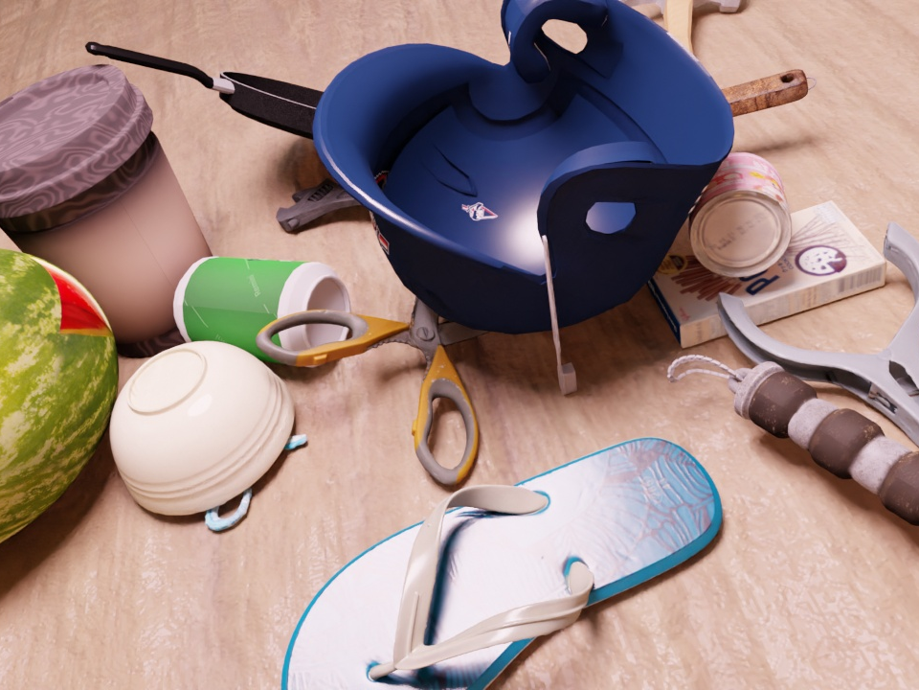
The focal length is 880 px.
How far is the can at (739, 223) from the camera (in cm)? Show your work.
Edges: (739, 152), (739, 278)
True span ≈ 8.9 cm
Apparent span = 278 − 152 = 126 px
Distance from the camera = focal length × true span / apparent span = 880 × 8.9 / 126 = 62.2 cm
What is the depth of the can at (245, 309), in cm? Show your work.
Edges: (174, 299), (350, 310)
True span ≈ 15.2 cm
Apparent span = √((350 − 174)² + (310 − 299)²) = 176 px
Distance from the camera = focal length × true span / apparent span = 880 × 15.2 / 176 = 76.0 cm
